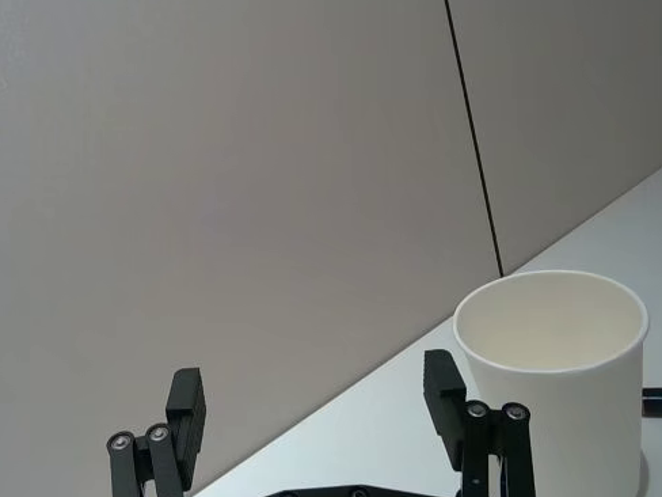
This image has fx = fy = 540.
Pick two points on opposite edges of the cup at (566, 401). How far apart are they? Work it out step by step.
True size ≈ 7.1 cm
Edges: (482, 397), (641, 405)
Size in pixels = √((641 − 482)² + (405 − 397)²) = 159 px
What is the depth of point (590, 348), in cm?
27.8
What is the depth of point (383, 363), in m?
0.456
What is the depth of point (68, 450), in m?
0.324
